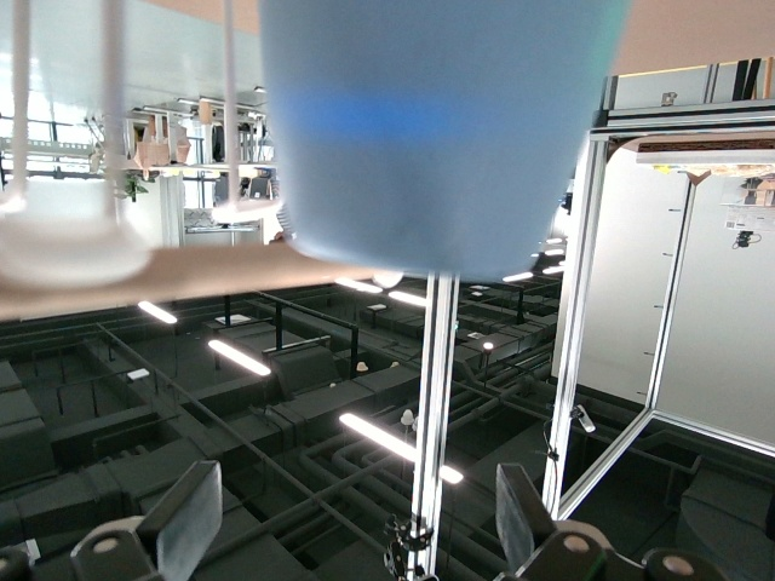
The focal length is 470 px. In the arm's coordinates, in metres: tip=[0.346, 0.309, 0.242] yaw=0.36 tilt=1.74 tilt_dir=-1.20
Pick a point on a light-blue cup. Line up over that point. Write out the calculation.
Light-blue cup: pixel (429, 120)
Spot straight below the gripper: (366, 272)
Offset right in the image ≈ 0.014 m
Offset up in the image ≈ 0.043 m
Image right, in the arm's axes = (cos(yaw), sin(yaw)) = (cos(0.36), sin(0.36)) = (0.936, 0.352)
Image up, in the arm's axes = (-sin(yaw), cos(yaw)) = (-0.352, 0.936)
Move = offset right × image right + offset up × image up = 0.014 × (0.936, 0.352) + 0.043 × (-0.352, 0.936) = (-0.002, 0.045) m
New position = tip + move = (0.346, 0.309) + (-0.002, 0.045) = (0.344, 0.354) m
Length of the move = √((-0.002)² + 0.045²) = 0.045 m
Lined up before moving (within 0.02 m)? 0.045 ≥ 0.02, so no
